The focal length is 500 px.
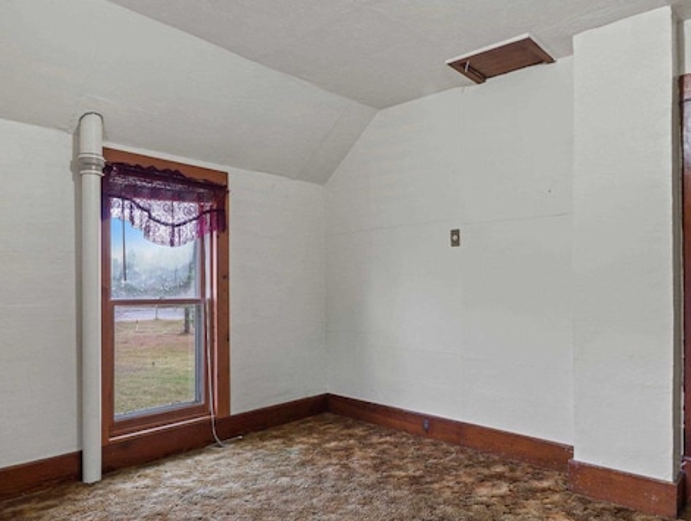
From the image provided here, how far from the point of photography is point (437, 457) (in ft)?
11.4

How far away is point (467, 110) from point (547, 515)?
2.78 meters

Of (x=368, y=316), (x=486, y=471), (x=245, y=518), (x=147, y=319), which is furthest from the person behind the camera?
(x=368, y=316)

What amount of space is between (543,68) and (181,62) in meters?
2.33

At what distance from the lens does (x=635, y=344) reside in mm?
2690

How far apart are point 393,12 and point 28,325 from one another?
2.80 meters

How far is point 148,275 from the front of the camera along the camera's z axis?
12.3ft

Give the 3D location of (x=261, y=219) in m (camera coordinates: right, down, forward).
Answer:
(-0.72, -0.35, 4.41)

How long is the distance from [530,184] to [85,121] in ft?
9.48

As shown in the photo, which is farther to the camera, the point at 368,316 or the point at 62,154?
the point at 368,316

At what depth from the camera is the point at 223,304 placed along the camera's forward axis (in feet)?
13.4

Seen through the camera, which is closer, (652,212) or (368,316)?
(652,212)

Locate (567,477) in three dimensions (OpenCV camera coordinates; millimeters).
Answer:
(1384, 1357, 3012)

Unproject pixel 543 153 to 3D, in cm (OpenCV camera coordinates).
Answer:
(133, -71, 341)

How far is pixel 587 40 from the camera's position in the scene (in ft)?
9.74

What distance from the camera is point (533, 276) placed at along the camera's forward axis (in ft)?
11.2

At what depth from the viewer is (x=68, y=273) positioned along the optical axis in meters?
3.29

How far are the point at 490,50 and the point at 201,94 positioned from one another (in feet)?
6.26

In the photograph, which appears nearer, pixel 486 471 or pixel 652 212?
pixel 652 212

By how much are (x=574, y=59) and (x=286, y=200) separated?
2.54 meters

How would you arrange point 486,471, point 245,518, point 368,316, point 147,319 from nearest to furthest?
point 245,518 < point 486,471 < point 147,319 < point 368,316

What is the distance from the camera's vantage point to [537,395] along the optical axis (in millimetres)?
3325

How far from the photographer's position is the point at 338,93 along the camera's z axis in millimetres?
4033
